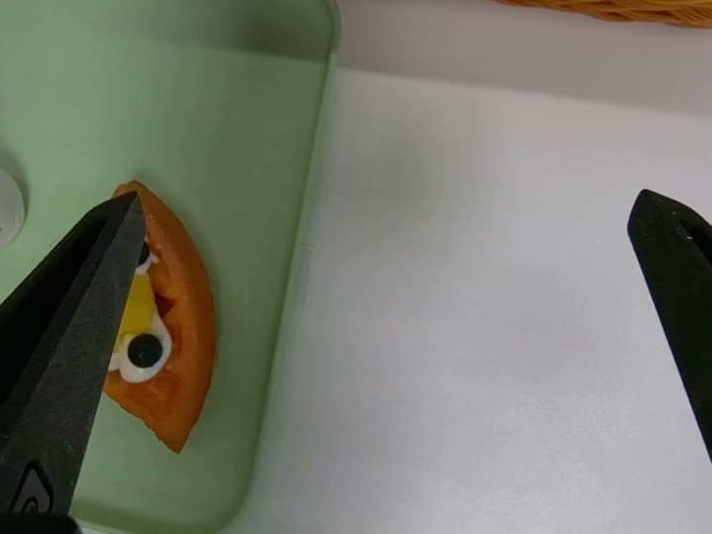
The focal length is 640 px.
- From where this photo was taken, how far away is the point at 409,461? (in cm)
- I'd estimate 28.6 cm.
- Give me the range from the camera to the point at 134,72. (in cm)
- It's about 30.6 cm away.
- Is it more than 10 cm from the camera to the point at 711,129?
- Yes.
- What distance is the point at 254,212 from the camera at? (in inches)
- The camera is 11.7 in from the point at 254,212.
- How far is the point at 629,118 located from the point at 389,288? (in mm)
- My estimate is 134 mm.
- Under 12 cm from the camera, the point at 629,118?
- No.
